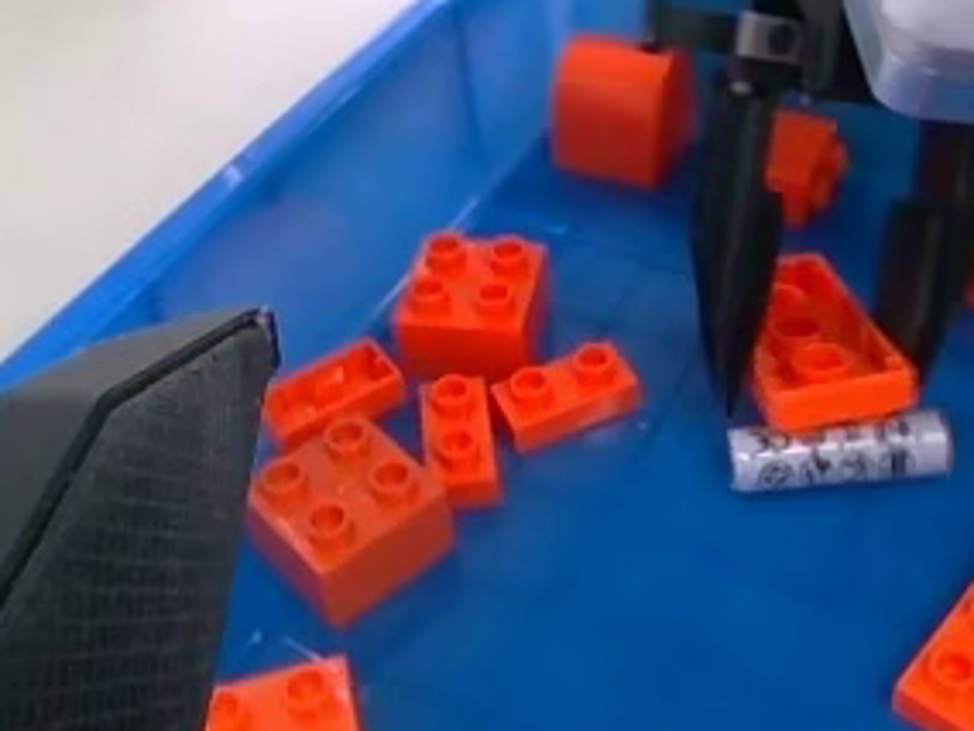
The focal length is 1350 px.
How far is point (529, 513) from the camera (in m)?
0.279
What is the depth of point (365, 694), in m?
0.248
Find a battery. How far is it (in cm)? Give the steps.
Position in the image: (896, 451)
Endpoints: (733, 463), (952, 442)
Size in the image = sqrt((952 - 733)^2 + (463 - 442)^2) = 220 px
Real size ≈ 4.5 cm
Depth = focal length * real size / size in the image = 1350 * 4.5 / 220 = 27.6 cm
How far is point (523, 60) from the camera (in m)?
0.366
